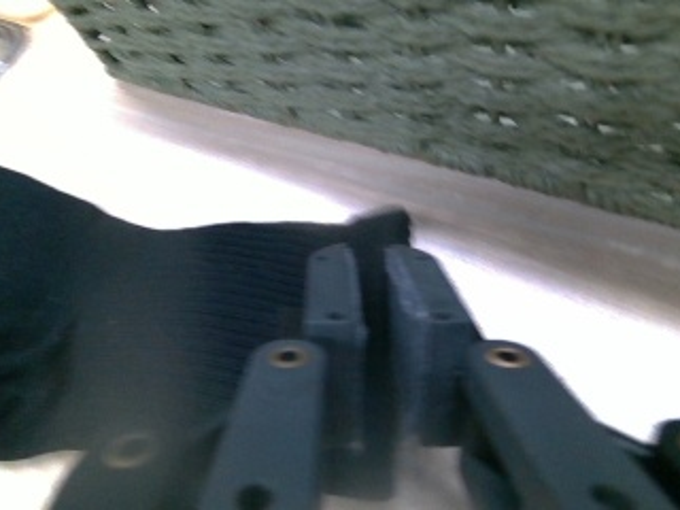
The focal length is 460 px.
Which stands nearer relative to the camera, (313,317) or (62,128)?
(313,317)

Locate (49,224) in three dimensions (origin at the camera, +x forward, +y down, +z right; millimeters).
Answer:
(181, -12, -117)

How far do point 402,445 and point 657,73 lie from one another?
89 millimetres

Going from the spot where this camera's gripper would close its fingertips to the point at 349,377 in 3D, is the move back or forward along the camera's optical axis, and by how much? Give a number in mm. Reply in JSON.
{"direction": "back", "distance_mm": 37}

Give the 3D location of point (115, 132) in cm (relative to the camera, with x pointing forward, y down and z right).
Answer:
(20.2, -5.5, -10.0)

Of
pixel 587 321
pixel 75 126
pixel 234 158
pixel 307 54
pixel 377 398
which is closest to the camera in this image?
pixel 377 398

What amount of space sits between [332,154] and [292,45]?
40mm

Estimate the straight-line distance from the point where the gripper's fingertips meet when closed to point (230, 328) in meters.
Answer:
0.038

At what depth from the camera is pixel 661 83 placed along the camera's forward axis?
92 mm

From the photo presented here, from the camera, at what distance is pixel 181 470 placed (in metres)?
0.055

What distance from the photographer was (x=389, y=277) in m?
0.097

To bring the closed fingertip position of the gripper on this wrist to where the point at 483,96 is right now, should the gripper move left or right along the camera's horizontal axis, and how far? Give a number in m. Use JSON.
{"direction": "right", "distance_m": 0.030}

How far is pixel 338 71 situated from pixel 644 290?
0.333 ft

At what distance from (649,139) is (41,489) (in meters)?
0.170

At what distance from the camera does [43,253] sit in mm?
174

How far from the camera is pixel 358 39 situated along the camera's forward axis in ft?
0.403

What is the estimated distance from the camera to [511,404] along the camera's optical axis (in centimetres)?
6.1

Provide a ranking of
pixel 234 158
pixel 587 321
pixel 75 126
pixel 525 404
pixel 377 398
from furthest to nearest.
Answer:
1. pixel 75 126
2. pixel 234 158
3. pixel 587 321
4. pixel 377 398
5. pixel 525 404

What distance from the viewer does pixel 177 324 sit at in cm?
13.0

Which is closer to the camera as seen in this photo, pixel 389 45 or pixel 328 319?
pixel 328 319

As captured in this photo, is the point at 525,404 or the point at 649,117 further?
the point at 649,117

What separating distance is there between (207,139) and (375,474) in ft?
0.471

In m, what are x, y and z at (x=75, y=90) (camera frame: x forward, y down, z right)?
(0.228, -0.083, -0.134)

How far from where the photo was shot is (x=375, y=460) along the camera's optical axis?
0.093m

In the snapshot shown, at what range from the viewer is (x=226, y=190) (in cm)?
16.9

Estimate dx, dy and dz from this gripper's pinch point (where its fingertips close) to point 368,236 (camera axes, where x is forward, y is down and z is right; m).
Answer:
(0.013, -0.013, 0.002)

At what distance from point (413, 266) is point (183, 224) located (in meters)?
0.102
